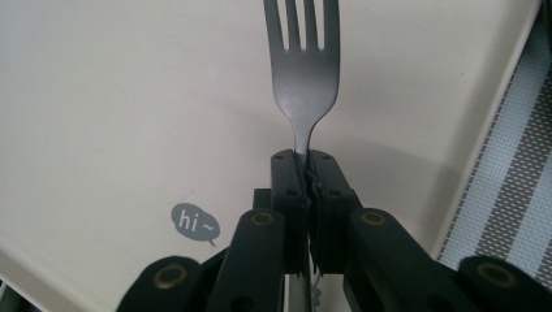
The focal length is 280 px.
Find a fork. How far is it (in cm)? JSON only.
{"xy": [305, 68], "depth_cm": 9.2}
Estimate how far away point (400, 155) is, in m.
0.136
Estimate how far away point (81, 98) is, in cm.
19.4
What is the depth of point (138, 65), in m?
0.183
